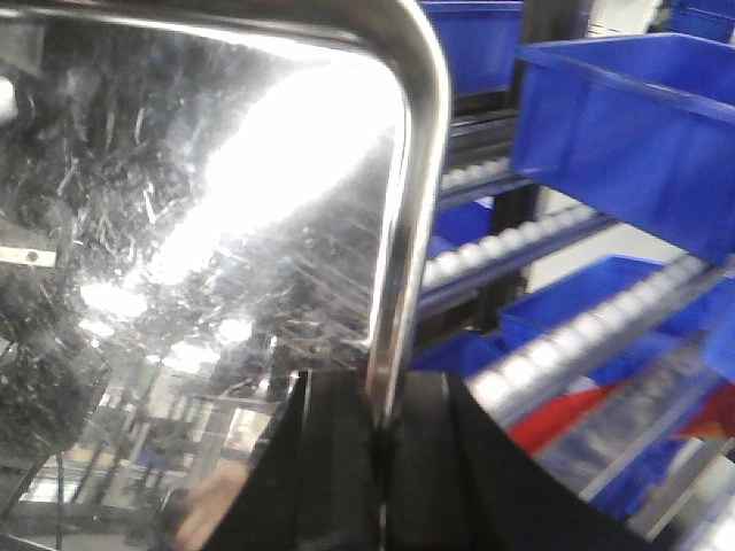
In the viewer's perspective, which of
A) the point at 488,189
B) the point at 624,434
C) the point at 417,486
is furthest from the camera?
the point at 488,189

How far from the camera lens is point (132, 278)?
16.9cm

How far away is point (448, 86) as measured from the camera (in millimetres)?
129

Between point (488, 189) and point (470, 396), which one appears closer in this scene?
point (470, 396)

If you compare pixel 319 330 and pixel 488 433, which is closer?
pixel 488 433

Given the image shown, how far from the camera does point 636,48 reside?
0.892 meters

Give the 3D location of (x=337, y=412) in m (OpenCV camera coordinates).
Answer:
(-0.005, 0.029, 0.106)

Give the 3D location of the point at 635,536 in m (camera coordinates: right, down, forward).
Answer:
(0.031, 0.033, 0.066)

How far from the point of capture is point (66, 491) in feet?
0.541

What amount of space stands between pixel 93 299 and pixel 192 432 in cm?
5.3

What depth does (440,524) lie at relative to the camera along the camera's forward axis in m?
0.082

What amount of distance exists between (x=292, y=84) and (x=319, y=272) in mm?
53

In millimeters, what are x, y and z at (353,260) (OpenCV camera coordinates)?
(-3, 1, 143)

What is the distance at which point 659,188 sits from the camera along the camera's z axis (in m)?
0.658

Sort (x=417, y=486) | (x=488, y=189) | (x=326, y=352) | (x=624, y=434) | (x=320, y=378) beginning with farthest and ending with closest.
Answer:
(x=488, y=189)
(x=624, y=434)
(x=326, y=352)
(x=320, y=378)
(x=417, y=486)

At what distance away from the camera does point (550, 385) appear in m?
0.448

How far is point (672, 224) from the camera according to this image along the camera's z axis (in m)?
0.662

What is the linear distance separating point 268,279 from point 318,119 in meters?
0.045

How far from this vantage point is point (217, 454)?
0.148 m

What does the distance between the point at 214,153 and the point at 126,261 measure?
4.2cm

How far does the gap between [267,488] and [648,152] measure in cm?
67.8

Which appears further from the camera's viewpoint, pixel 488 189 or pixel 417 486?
pixel 488 189

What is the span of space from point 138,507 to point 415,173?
119 millimetres
